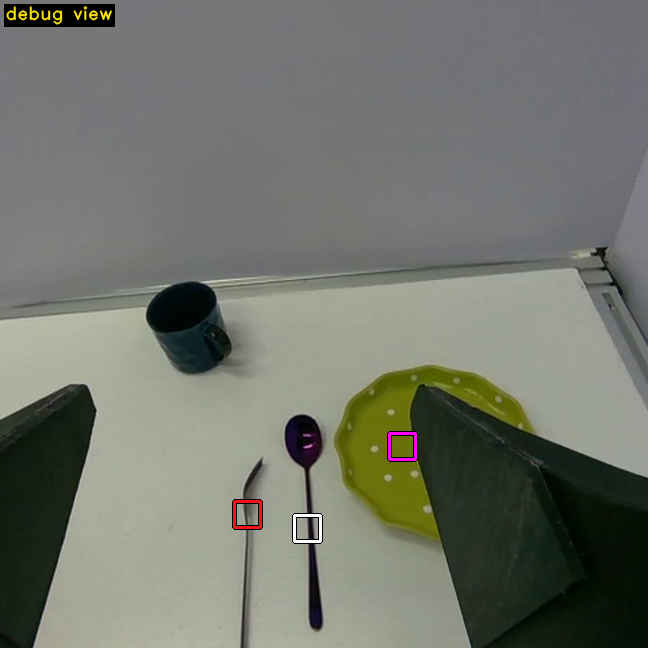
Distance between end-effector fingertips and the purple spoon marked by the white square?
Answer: 0.410 metres
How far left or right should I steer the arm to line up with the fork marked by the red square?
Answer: 0.002 metres to the left
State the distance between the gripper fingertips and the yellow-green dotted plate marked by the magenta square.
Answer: 0.441 metres
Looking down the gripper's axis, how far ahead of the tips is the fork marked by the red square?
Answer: 0.123 metres
